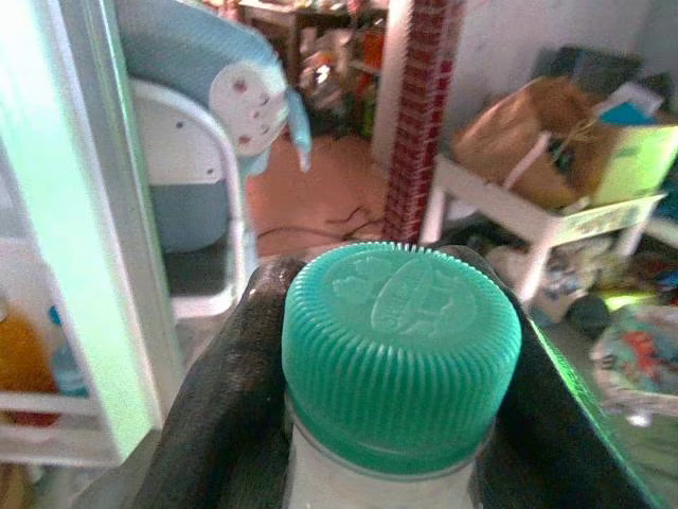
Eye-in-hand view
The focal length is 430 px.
### How broad is the green ribbed cap, in m?
About 0.032 m

### The bottle at <69, 379> and the green ribbed cap: which one is nearer to the camera?
The green ribbed cap

